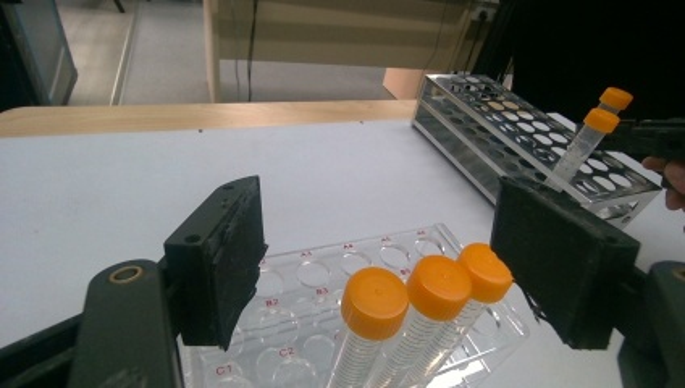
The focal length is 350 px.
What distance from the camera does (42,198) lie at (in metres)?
0.27

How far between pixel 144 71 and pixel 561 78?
6.978ft

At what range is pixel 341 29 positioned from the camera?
1.53 meters

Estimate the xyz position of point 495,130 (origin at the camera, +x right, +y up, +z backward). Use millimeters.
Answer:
(153, 64, -351)

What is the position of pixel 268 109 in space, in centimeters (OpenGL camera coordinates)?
(-10.2, 11.8, -48.8)

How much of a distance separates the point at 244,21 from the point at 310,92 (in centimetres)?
77.8

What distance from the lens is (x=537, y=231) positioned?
3.28 inches

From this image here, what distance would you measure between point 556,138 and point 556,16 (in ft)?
3.92

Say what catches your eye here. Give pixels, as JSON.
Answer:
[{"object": "clear plastic rack", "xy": [323, 267]}]

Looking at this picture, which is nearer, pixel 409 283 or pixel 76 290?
pixel 409 283

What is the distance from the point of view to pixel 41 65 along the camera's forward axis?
4.041 feet

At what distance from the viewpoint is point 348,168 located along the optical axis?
1.236ft

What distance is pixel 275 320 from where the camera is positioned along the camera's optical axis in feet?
0.51

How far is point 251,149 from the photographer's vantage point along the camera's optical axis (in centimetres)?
37.3

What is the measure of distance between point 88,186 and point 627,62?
133.4cm

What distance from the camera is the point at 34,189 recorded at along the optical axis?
27.6 cm

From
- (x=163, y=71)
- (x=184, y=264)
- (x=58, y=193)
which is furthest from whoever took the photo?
(x=163, y=71)

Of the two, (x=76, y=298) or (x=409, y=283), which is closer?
(x=409, y=283)
